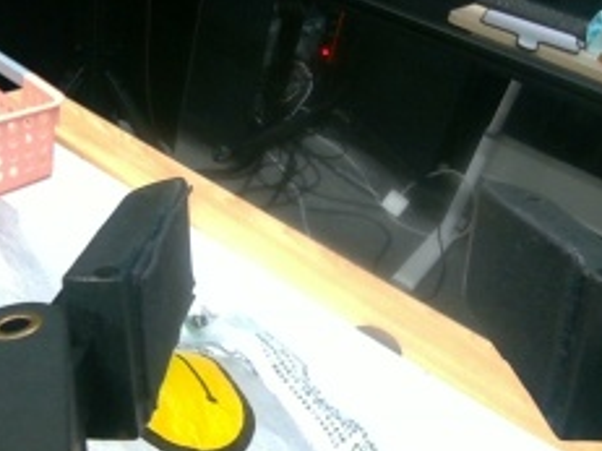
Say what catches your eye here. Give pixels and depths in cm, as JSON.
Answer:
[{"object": "table", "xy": [295, 251], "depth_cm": 57.0}]

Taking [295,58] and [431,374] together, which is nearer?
[431,374]

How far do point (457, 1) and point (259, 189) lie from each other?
0.891 meters

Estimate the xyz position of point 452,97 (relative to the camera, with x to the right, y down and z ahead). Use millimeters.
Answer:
(460, -391, 1728)

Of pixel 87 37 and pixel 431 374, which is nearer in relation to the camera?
pixel 431 374

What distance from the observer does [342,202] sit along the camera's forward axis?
73.69 inches

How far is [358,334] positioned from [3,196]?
1.117 feet

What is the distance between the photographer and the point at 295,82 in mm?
1985

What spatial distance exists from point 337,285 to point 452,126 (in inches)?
52.09

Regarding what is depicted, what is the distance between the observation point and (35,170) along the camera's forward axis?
0.525m

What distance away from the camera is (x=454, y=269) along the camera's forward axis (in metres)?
1.709

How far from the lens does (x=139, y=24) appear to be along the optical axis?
4.869 feet

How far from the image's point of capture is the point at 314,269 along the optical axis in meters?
0.554

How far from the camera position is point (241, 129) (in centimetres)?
185.1

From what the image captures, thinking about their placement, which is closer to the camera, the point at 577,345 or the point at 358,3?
the point at 577,345

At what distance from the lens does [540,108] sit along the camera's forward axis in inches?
61.86

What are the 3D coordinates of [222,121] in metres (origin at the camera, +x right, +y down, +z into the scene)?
(-0.246, -0.328, 1.763)

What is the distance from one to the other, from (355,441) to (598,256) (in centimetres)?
33.8
